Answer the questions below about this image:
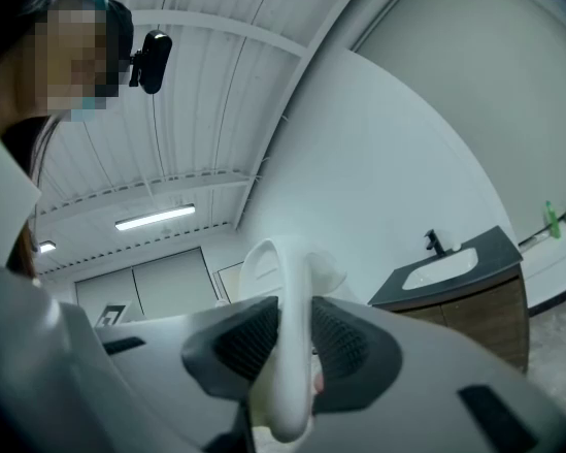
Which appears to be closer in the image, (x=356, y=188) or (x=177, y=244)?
(x=356, y=188)

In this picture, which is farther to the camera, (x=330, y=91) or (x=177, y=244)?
(x=177, y=244)

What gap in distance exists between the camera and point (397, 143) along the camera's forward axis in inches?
31.54

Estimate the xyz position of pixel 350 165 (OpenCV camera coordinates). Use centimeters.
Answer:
(54.7, -49.9, 115.0)

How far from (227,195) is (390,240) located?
261.3cm

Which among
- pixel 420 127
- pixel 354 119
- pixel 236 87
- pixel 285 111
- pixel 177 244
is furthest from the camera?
pixel 177 244

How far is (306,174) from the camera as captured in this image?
1.58 m

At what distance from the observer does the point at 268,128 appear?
161.7 cm

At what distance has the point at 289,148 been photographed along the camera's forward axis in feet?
5.54

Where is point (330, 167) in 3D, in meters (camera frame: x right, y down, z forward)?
(0.428, -0.534, 1.314)

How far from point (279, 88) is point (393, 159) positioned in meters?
1.35

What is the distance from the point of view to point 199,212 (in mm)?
2800

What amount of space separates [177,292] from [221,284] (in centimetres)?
96.0

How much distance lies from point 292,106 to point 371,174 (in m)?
1.21

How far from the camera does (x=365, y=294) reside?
51.82 inches

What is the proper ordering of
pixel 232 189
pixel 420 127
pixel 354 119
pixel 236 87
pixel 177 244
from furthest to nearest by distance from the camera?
pixel 177 244, pixel 232 189, pixel 236 87, pixel 354 119, pixel 420 127

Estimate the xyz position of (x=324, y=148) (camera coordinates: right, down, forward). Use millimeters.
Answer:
(376, -728, 1308)

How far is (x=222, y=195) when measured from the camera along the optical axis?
2696mm

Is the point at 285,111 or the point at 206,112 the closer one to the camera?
the point at 206,112

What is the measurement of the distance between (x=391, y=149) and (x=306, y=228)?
1184 millimetres

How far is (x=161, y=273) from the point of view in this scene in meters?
2.82

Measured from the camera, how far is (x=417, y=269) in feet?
2.58

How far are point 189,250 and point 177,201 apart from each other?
4.643 ft
